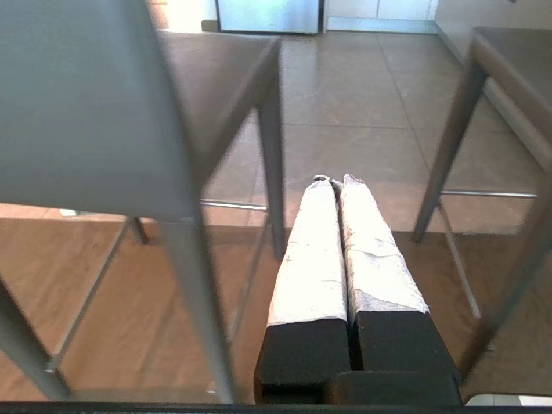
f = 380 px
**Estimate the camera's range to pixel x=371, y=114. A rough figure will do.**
62 inches

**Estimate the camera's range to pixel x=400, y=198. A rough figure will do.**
46 inches

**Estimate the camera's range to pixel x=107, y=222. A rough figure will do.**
44 inches

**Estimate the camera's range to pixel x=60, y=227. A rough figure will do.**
44 inches

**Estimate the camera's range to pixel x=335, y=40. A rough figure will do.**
89 inches

